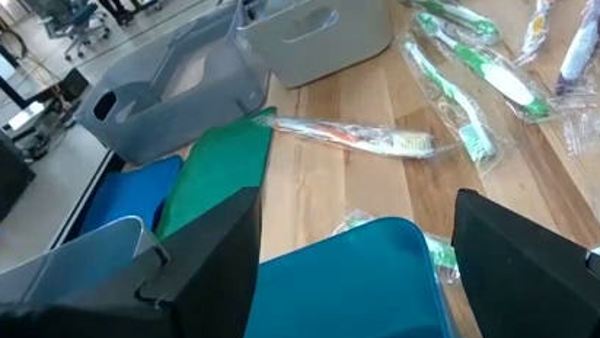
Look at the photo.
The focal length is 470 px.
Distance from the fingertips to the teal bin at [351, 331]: 14.6 cm.
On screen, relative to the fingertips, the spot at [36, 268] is lower.
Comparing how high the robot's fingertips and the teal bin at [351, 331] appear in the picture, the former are higher.
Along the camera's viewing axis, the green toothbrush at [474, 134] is 31.0 cm out.
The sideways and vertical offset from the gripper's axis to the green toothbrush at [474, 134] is 9.0 cm right and 4.9 cm down.
